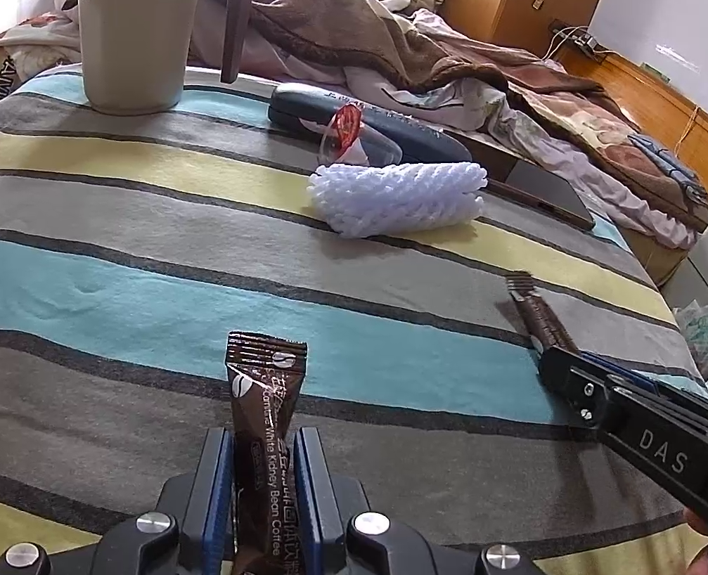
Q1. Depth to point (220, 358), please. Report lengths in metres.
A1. 0.14 metres from the camera.

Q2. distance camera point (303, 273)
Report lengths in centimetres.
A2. 18 centimetres, roughly.

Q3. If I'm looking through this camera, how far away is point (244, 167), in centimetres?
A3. Estimated at 23 centimetres.

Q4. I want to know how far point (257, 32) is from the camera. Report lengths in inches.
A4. Estimated at 25 inches.

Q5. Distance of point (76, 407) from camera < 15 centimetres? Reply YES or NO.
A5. YES

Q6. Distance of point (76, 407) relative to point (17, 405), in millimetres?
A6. Close to 20 millimetres.

